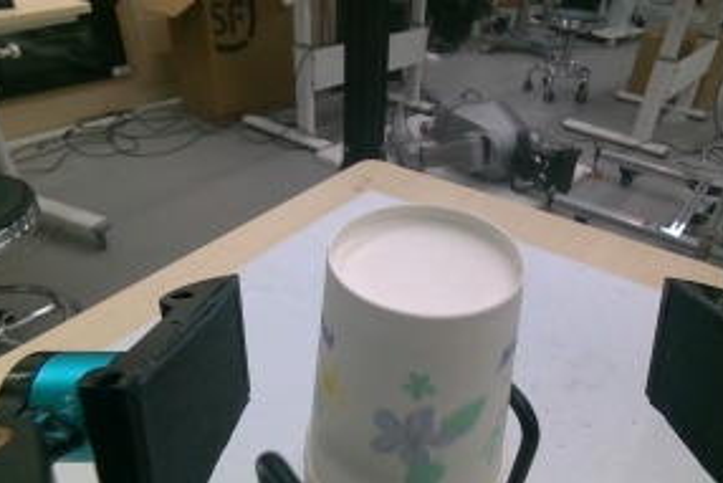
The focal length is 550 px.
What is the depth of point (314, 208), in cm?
59.9
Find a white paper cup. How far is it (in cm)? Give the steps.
Position in the image: (423, 274)
Opposite edges: (319, 355), (510, 377)
Span in the image = √((510 − 319)² + (377 − 355)²) = 192 px
Real span ≈ 5.4 cm
Distance from the camera = focal length × real span / span in the image = 550 × 5.4 / 192 = 15.5 cm
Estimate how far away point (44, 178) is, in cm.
190.8
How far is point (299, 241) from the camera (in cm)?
51.5
